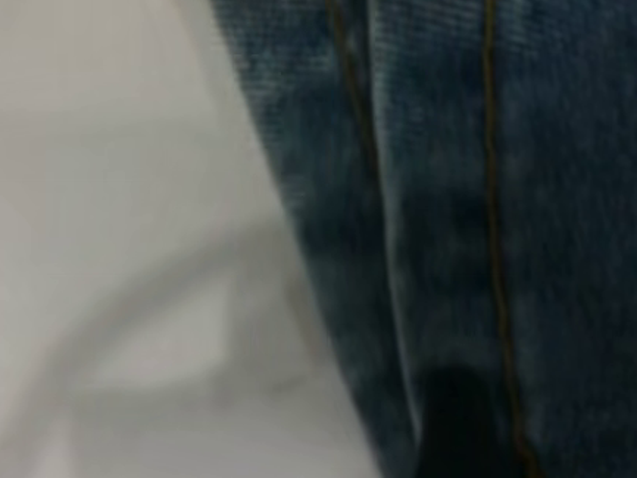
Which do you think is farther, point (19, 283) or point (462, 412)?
point (19, 283)

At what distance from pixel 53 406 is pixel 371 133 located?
2.81 inches

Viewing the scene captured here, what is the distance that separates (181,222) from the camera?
0.15 meters

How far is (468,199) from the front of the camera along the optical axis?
138 millimetres

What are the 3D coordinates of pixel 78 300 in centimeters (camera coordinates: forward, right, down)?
(15.1, -4.0, 1.0)

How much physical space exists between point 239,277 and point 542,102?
5.6 centimetres

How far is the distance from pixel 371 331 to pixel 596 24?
0.06 meters

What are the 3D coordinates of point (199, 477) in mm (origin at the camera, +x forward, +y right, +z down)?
(157, -21, 41)

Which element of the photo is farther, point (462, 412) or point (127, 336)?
point (127, 336)

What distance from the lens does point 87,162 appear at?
0.481 feet

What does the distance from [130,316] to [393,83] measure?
0.06 m

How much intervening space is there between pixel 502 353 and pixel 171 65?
6.9 centimetres

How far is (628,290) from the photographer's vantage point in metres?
0.14

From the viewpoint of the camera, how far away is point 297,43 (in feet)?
0.45

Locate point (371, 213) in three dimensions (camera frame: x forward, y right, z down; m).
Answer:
(0.141, 0.008, -0.004)

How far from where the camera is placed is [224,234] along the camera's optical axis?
149 millimetres

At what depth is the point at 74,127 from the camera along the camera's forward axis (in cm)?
14.5

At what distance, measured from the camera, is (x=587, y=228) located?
0.453 feet

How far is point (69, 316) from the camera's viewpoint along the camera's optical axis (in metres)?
0.15

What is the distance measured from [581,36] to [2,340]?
105mm
